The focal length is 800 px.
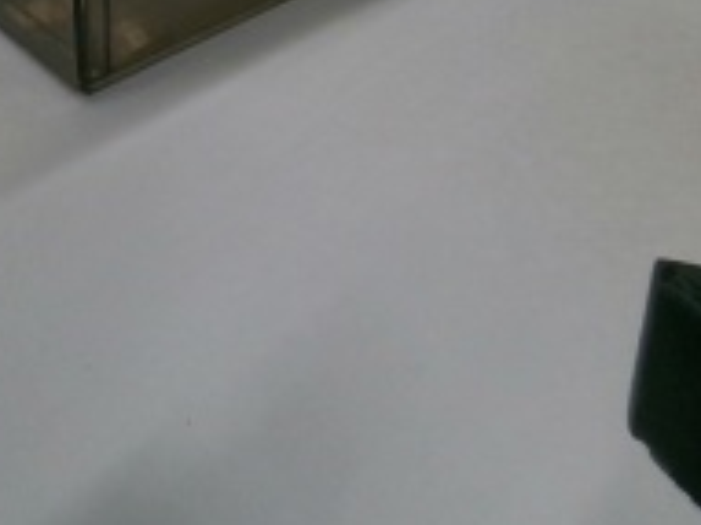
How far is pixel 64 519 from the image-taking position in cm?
13.2

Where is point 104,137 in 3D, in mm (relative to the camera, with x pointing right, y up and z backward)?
(-62, 32, -194)

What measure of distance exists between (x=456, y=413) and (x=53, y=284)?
0.287 feet

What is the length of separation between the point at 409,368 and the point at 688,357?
0.085 metres

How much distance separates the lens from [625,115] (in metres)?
0.247

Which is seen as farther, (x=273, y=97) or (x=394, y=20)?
(x=394, y=20)

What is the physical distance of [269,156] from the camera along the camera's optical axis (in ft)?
0.666

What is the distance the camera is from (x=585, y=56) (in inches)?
10.38

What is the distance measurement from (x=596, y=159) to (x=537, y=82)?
3.3 cm

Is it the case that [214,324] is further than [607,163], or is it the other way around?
[607,163]

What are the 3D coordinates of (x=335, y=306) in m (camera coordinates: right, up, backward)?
(-0.004, -0.010, -0.177)

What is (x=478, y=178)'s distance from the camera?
0.215m

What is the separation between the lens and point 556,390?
177 mm

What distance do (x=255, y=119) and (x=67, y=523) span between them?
0.117 m

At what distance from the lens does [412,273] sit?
188mm

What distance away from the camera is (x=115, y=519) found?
0.442 ft

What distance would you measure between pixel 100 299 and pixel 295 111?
8.1 cm

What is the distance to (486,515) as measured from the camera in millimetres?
154

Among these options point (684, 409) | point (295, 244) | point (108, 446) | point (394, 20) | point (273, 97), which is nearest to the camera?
point (684, 409)

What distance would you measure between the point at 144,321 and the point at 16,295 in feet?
0.091

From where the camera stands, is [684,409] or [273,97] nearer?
[684,409]

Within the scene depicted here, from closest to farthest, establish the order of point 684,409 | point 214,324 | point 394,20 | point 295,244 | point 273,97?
point 684,409 < point 214,324 < point 295,244 < point 273,97 < point 394,20

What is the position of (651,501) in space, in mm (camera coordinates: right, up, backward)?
(56, -45, -165)
